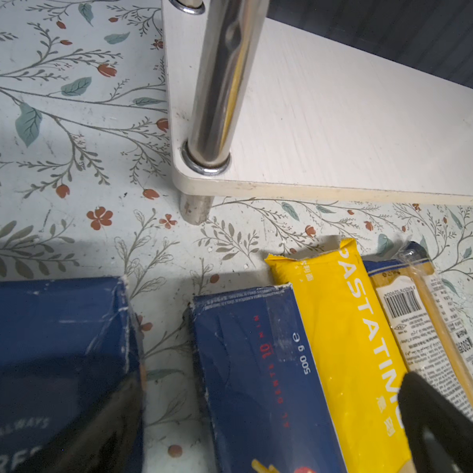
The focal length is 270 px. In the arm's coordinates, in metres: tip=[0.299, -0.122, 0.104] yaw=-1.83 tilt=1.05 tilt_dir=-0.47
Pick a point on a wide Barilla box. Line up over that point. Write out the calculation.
Wide Barilla box: at (273, 429)
Where the gripper would land: (230, 396)
Error right in the image ≈ 0.023 m
Error up in the image ≈ -0.014 m
Image right, in the arm's axes = (cos(yaw), sin(yaw)) = (cos(-1.83), sin(-1.83)) = (-0.256, -0.967)
Image up, in the arm's axes = (-sin(yaw), cos(yaw)) = (0.967, -0.256)
Move = error right * image right + error up * image up = 0.023 * (-0.256, -0.967) + (-0.014) * (0.967, -0.256) = (-0.019, -0.019) m
Target = tip + move = (0.299, -0.122) + (-0.019, -0.019) = (0.280, -0.141) m
Length of the move = sqrt((-0.019)^2 + (-0.019)^2) = 0.027 m
Lined up already (within 0.02 m)? 0.027 >= 0.02, so no
